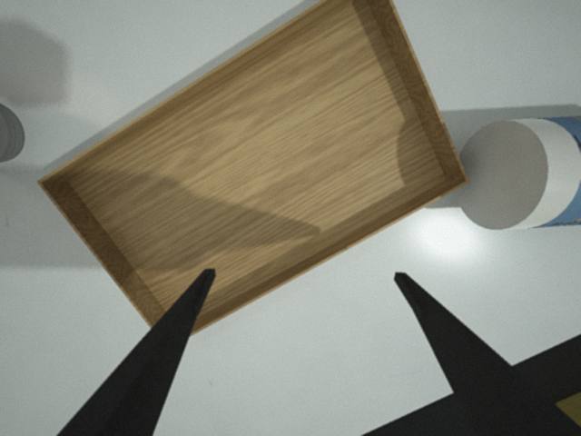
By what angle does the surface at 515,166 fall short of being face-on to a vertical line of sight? Approximately 90 deg.
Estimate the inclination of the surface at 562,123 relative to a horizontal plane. Approximately 59 deg.
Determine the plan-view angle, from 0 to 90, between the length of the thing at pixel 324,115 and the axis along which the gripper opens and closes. Approximately 31 deg.
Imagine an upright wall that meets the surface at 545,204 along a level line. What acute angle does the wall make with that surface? Approximately 65 deg.
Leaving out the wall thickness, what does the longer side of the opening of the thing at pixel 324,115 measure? Approximately 214 millimeters.
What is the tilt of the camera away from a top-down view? Approximately 11 deg.
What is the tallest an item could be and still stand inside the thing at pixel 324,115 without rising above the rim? Approximately 18 millimeters.
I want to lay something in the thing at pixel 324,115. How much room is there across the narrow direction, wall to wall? Approximately 123 millimeters.
